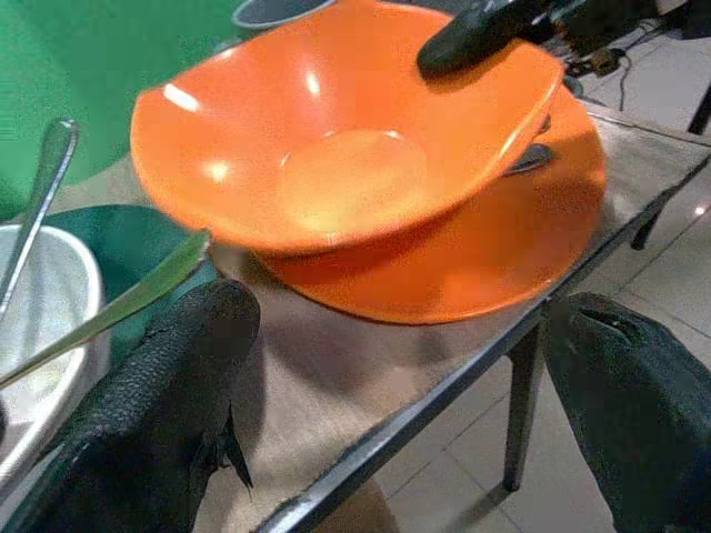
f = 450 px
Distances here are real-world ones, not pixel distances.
The Euclidean distance from pixel column 570, row 352 to pixel column 422, row 421 measures 0.111 m.
The camera depth at pixel column 636, row 211 is 0.221 m.
Comparing how far pixel column 236, row 184 and pixel column 350, row 489 are from the camera, the nearer is pixel column 350, row 489.
Pixel column 422, row 421 is more remote from the camera than pixel column 570, row 352 by 0.099 m.
The camera depth at pixel column 637, row 360 is 0.068 m.
